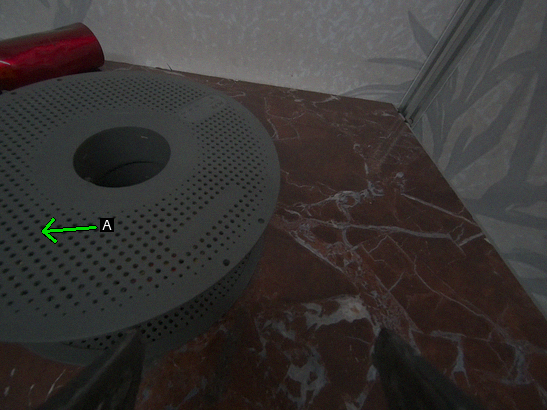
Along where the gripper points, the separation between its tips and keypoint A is 3.2 cm.
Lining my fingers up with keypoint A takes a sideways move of 10.0 cm left.
